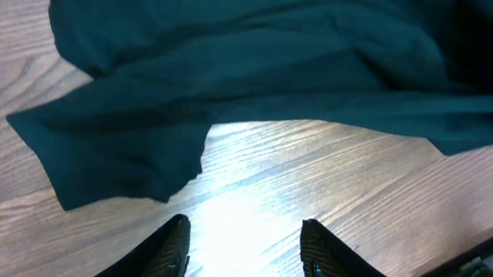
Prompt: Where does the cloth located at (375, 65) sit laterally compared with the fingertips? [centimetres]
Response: 16.7 cm right.

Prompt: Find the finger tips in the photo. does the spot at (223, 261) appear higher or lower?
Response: Lower.

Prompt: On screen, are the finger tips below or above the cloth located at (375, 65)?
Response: Below.

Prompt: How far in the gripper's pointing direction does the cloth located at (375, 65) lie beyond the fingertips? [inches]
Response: 10.4 in.

